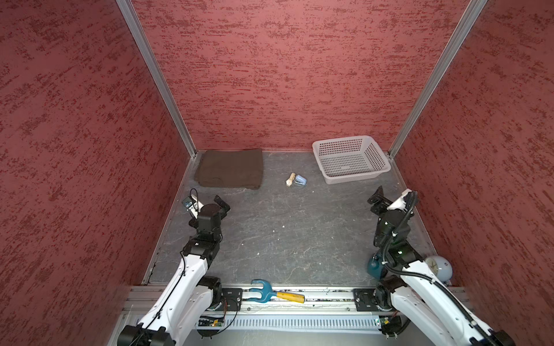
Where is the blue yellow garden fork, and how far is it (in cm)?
(269, 294), 74.8 cm
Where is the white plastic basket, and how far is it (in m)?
(361, 155), 1.214 m
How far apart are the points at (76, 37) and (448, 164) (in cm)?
131.3
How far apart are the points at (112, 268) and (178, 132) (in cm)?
68.7
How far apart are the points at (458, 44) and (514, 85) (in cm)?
30.2
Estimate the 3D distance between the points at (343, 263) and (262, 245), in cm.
33.9
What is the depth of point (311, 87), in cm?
95.4
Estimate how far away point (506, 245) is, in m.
0.633
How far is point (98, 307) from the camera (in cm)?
63.4
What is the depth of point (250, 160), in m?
1.186
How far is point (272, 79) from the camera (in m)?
0.925
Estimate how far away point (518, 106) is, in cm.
60.4
